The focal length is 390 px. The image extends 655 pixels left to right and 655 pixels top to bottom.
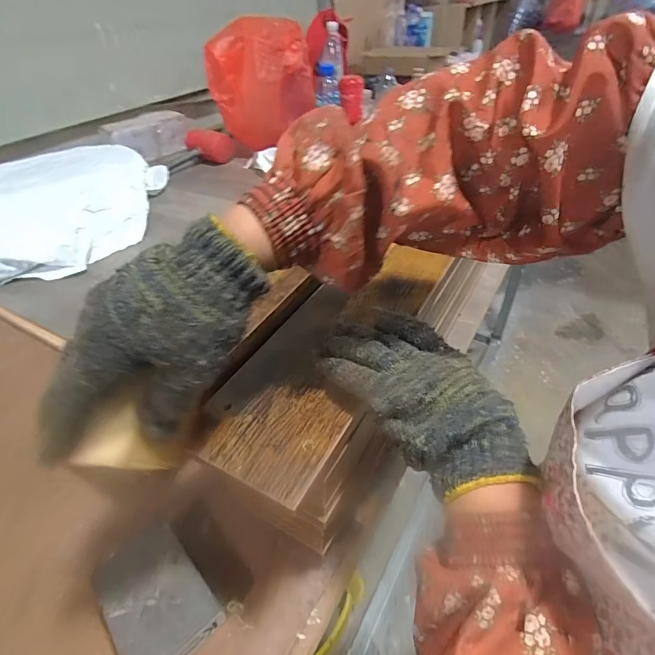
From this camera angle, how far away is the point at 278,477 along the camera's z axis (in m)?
0.235

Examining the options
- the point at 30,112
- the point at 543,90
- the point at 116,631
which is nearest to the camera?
the point at 543,90

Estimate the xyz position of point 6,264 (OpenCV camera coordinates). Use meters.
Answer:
(-0.572, -0.112, 0.698)

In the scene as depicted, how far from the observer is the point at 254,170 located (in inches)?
43.28

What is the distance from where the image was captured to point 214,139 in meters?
1.146

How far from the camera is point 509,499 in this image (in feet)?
0.721

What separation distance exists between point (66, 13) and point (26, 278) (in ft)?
2.947

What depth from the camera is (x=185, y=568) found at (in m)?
0.323

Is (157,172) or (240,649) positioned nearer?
(240,649)

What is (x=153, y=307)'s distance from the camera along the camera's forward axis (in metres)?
0.190

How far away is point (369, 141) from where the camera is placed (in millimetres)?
218

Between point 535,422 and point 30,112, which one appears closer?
point 30,112

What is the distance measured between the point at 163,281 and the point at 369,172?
4.85 inches

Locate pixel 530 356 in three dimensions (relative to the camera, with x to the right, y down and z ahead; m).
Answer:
(0.866, 0.127, 1.692)

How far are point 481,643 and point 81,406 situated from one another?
0.738 feet

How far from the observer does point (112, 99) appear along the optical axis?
1281mm

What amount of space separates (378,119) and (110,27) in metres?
1.449

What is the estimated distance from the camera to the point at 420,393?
0.248 meters

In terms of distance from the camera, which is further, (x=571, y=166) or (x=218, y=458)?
(x=218, y=458)

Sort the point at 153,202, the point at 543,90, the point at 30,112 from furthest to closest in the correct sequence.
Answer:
1. the point at 30,112
2. the point at 153,202
3. the point at 543,90

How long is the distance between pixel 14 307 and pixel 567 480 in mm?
821

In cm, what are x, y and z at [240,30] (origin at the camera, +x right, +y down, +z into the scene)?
(-22.9, -77.6, 104.7)

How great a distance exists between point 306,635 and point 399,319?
262mm
